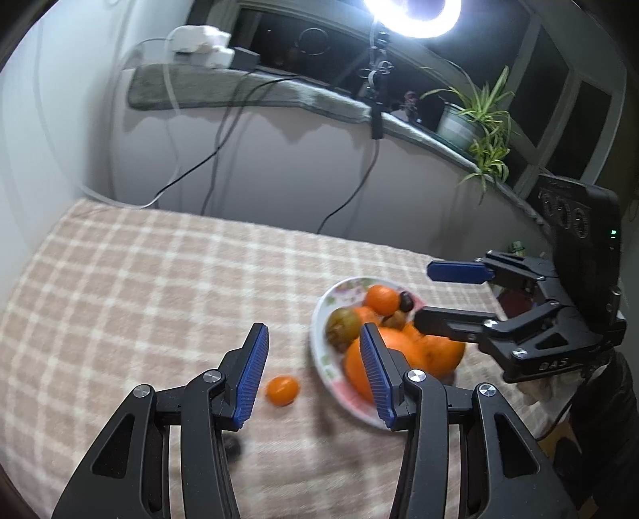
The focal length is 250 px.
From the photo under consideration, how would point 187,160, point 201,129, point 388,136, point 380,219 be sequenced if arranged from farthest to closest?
point 380,219, point 388,136, point 187,160, point 201,129

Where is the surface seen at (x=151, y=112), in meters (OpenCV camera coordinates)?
(-0.290, -0.260, 0.298)

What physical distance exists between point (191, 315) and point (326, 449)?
0.564 ft

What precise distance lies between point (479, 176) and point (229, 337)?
64.8 centimetres

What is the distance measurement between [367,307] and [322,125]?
1.058 ft

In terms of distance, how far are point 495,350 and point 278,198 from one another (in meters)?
0.456

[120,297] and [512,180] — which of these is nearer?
[120,297]

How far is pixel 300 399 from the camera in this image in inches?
7.39

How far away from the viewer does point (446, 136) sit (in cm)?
51.8

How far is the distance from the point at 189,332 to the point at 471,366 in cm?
35.6

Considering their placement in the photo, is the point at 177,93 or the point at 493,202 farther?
the point at 493,202

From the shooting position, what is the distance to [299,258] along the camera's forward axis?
322mm

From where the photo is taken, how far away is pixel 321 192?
0.491 meters

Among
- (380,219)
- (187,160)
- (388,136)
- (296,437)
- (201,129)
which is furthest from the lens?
(380,219)

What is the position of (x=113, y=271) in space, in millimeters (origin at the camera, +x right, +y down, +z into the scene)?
(-223, 12, 199)

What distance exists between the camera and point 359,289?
0.906 ft

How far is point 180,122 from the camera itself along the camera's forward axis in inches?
13.00

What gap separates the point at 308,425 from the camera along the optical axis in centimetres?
17.1

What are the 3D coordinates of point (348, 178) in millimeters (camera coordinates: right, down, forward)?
(58, -165, 479)

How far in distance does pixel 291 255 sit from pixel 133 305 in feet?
0.663

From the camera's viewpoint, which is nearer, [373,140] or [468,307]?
[468,307]

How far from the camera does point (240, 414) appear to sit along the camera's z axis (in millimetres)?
66

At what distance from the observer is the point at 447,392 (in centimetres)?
6.8
